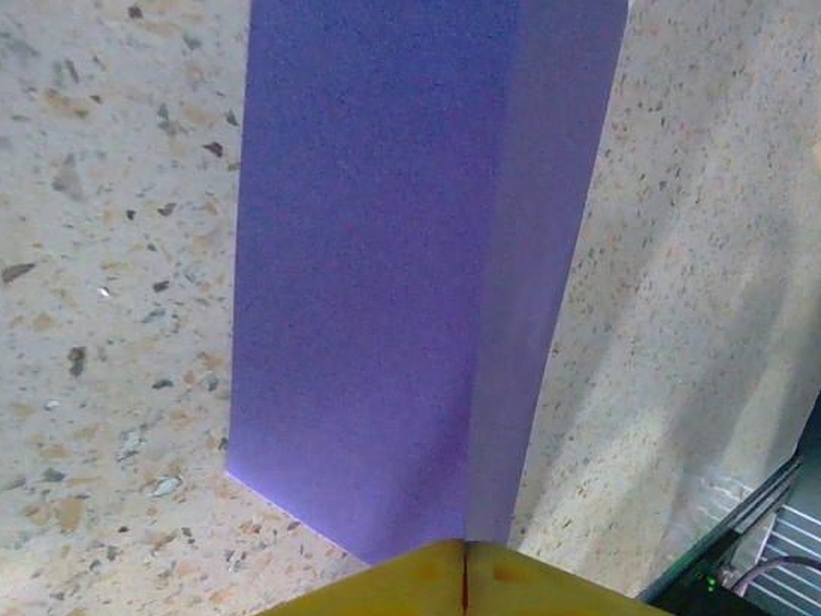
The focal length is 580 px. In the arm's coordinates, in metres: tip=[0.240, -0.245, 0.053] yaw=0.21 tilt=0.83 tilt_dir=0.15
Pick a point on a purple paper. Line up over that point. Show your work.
Purple paper: pixel (374, 358)
Where the gripper would land: (386, 513)
Gap right in the picture ≈ 0.003 m
Gap up in the picture ≈ 0.030 m
Picture right, in the arm's axes = (cos(yaw), sin(yaw)) = (cos(0.21), sin(0.21)) = (0.978, 0.208)
Picture up, in the arm's axes = (-sin(yaw), cos(yaw)) = (-0.208, 0.978)
Move = gap right × picture right + gap up × picture up = 0.003 × (0.978, 0.208) + 0.030 × (-0.208, 0.978) = (-0.003, 0.030) m
New position = tip + move = (0.240, -0.245) + (-0.003, 0.030) = (0.237, -0.215) m
Length of the move = √((-0.003)² + 0.030²) = 0.030 m
Lined up before moving (within 0.02 m)? 0.030 ≥ 0.02, so no
